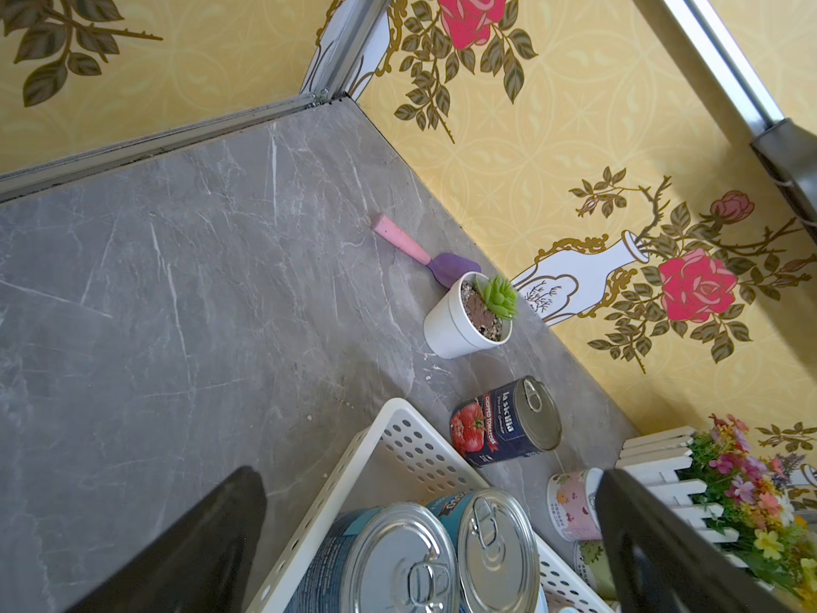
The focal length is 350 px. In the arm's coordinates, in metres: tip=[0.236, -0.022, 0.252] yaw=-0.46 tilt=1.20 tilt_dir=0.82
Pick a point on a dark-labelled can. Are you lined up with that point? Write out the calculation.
Dark-labelled can: pixel (486, 522)
Where the gripper would land if it went straight down: (219, 535)
Offset right in the image: about 0.166 m
Offset up in the image: about 0.010 m
Image right, in the arm's axes = (cos(yaw), sin(yaw)) = (cos(-0.46), sin(-0.46)) = (0.896, -0.444)
Image up, in the arm's axes = (-sin(yaw), cos(yaw)) = (0.444, 0.896)
Move = offset right * image right + offset up * image up = 0.166 * (0.896, -0.444) + 0.010 * (0.444, 0.896) = (0.153, -0.065) m
New position = tip + move = (0.236, -0.022) + (0.153, -0.065) = (0.389, -0.087) m
Length of the move = sqrt(0.153^2 + (-0.065)^2) = 0.166 m
Lined up (within 0.02 m)? 0.166 >= 0.02, so no
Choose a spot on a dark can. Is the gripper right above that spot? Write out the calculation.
Dark can: pixel (507, 425)
Where the gripper would land if it went straight down: (219, 535)
Offset right in the image: about 0.228 m
Offset up in the image: about 0.093 m
Image right, in the arm's axes = (cos(yaw), sin(yaw)) = (cos(-0.46), sin(-0.46)) = (0.896, -0.444)
Image up, in the arm's axes = (-sin(yaw), cos(yaw)) = (0.444, 0.896)
Move = offset right * image right + offset up * image up = 0.228 * (0.896, -0.444) + 0.093 * (0.444, 0.896) = (0.246, -0.018) m
New position = tip + move = (0.236, -0.022) + (0.246, -0.018) = (0.482, -0.040) m
Length of the move = sqrt(0.246^2 + (-0.018)^2) = 0.247 m
Lined up (within 0.02 m)? 0.247 >= 0.02, so no
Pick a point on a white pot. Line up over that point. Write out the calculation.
White pot: pixel (455, 338)
Where the gripper would land if it went straight down: (219, 535)
Offset right in the image: about 0.194 m
Offset up in the image: about 0.192 m
Image right, in the arm's axes = (cos(yaw), sin(yaw)) = (cos(-0.46), sin(-0.46)) = (0.896, -0.444)
Image up, in the arm's axes = (-sin(yaw), cos(yaw)) = (0.444, 0.896)
Move = offset right * image right + offset up * image up = 0.194 * (0.896, -0.444) + 0.192 * (0.444, 0.896) = (0.259, 0.086) m
New position = tip + move = (0.236, -0.022) + (0.259, 0.086) = (0.495, 0.064) m
Length of the move = sqrt(0.259^2 + 0.086^2) = 0.273 m
Lined up to begin with (within 0.02 m)? 0.273 >= 0.02, so no
